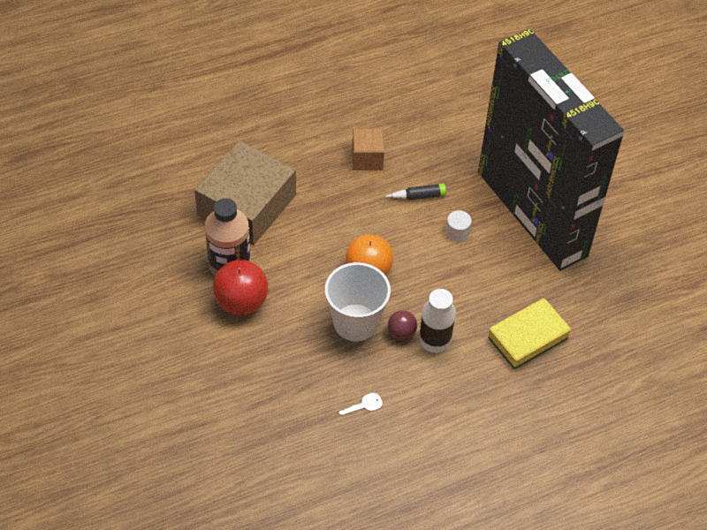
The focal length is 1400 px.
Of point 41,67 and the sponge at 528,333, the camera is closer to the sponge at 528,333.
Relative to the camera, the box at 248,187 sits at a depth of 1.94 meters.
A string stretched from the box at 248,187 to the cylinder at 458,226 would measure 0.30 meters.
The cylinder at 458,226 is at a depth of 1.94 meters.
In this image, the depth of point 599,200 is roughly 1.84 meters.
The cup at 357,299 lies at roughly 1.89 meters from the camera.
